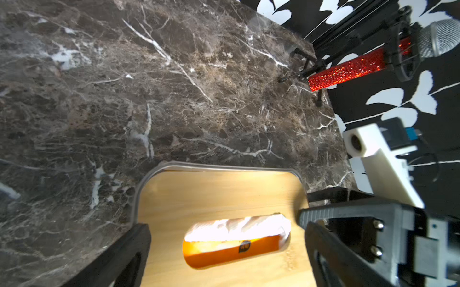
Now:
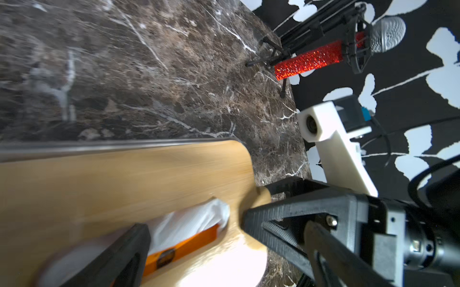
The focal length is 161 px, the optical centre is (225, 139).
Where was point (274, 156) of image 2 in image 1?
[313, 169]
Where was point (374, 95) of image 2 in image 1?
[432, 94]
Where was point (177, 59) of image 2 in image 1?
[219, 91]
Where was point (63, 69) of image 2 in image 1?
[144, 118]
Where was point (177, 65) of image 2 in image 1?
[219, 96]
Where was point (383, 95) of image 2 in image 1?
[445, 93]
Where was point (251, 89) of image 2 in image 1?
[285, 104]
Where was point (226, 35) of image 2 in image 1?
[258, 57]
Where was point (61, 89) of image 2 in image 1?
[144, 133]
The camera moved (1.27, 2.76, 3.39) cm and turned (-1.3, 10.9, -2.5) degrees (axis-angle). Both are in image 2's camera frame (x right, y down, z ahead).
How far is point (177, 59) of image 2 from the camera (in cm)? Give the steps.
In image 1: (219, 91)
Lens distortion: small, but non-square pixels can throw off triangulation
Estimated depth ≈ 26.0 cm
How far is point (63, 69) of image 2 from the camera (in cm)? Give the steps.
In image 1: (144, 118)
Lens distortion: small
With the camera's turn undone = (144, 118) rotated by (1.3, -10.9, 2.5) degrees = (102, 107)
Parallax in x = 102 − 63 = 39 px
Pixels from centre = 102 − 225 = -123 px
Depth = (focal length × move right − pixels from centre × move ahead) ÷ parallax = (161 × 1.27 − (-123) × 3.39) ÷ 39 = (204.47 − (-416.97)) ÷ 39 = 621.44 ÷ 39 = 15.9 cm
